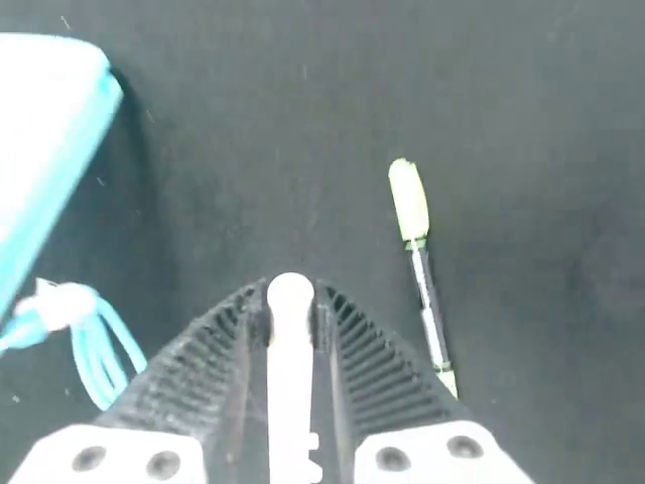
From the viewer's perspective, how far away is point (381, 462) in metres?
0.075

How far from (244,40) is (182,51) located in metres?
0.035

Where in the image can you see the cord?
(89, 344)

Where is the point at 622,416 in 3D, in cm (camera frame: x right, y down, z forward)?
(16.5, 9.7, 24.7)

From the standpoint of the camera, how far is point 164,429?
80 millimetres

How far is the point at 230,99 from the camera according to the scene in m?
0.255

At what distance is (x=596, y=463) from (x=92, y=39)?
1.182 feet

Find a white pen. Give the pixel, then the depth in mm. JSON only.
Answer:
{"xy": [290, 354], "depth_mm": 127}

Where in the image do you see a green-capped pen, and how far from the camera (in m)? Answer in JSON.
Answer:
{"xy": [419, 262], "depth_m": 0.242}

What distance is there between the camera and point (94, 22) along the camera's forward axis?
0.842 ft

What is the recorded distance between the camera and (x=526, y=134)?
0.842ft

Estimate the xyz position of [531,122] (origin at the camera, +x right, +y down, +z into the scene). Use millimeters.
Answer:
(120, -65, 257)

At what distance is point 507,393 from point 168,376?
21.1 centimetres

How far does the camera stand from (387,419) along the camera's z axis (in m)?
0.084

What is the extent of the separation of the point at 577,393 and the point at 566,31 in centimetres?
20.2

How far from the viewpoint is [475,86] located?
0.258 metres

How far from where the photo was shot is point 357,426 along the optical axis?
0.083 meters
